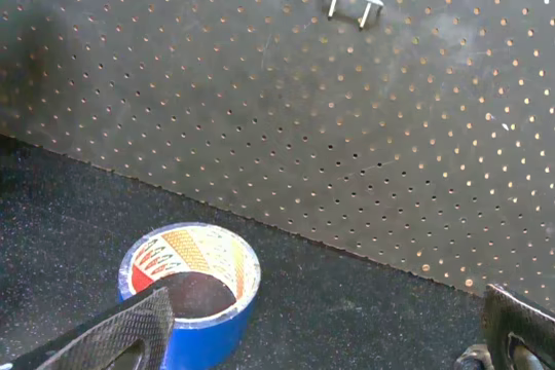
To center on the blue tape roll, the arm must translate left.
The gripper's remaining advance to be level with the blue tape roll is 2.2 inches.
